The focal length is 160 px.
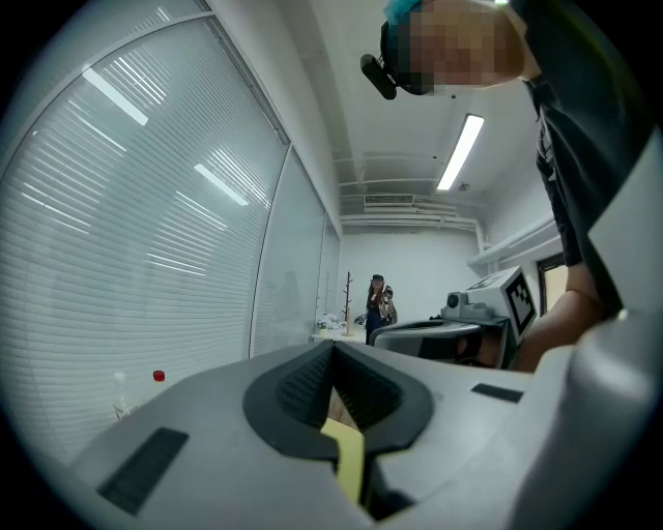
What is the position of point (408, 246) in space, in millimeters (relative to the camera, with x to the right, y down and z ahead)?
(1615, -368, 3018)

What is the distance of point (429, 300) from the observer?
2647mm

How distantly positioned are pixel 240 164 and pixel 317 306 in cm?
163.0

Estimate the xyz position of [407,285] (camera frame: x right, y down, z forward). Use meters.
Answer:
(1.483, 0.397, 2.811)

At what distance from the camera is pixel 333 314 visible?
2612 millimetres

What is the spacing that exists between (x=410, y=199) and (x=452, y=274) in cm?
171.9

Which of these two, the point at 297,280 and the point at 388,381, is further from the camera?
the point at 297,280

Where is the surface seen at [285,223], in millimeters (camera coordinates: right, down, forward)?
(-343, -317, 1142)

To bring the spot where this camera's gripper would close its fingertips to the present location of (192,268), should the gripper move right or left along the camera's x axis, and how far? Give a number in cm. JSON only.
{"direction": "left", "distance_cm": 55.0}

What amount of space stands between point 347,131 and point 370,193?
1.444m

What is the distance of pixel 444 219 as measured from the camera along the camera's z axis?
2527 mm

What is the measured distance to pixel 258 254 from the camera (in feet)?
2.892

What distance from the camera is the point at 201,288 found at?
536 millimetres

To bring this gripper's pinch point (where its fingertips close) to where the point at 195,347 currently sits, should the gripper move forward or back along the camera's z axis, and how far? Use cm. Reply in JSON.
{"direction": "forward", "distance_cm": 36.9}

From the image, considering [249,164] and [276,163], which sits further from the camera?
[276,163]

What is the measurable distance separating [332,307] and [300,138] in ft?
7.832

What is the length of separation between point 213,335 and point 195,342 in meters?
0.099

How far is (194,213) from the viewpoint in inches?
19.12

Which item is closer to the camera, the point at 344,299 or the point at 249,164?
the point at 249,164

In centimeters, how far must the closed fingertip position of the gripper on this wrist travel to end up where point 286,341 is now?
124.8

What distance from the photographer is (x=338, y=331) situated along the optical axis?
2.002 m

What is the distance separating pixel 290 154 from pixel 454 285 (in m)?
3.427

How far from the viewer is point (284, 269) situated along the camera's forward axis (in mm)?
1143

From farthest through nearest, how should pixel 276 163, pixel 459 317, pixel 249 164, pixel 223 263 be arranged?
pixel 276 163 > pixel 249 164 > pixel 223 263 > pixel 459 317

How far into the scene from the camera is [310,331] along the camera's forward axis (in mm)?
1636

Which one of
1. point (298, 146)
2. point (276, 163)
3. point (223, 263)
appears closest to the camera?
point (223, 263)

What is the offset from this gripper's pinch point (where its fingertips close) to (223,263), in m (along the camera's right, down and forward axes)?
(-0.509, -0.059, 0.538)
